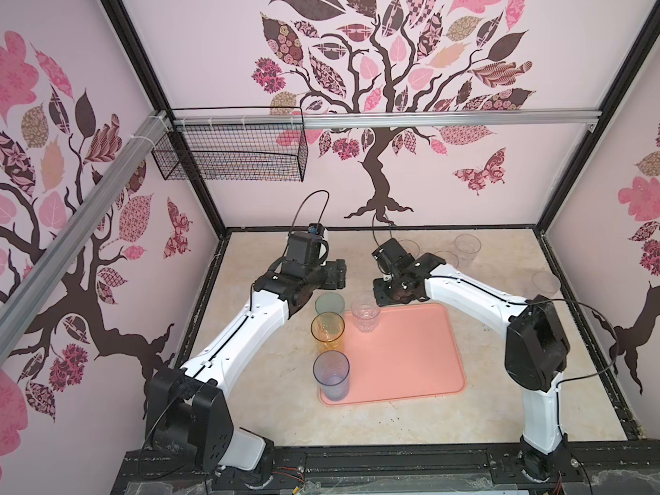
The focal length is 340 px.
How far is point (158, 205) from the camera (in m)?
0.867
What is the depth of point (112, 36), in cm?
74.6
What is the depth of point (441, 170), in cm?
110.7
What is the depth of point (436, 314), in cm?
100.8
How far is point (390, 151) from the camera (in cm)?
105.4
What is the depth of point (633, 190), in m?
0.854
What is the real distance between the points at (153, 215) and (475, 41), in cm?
91.3
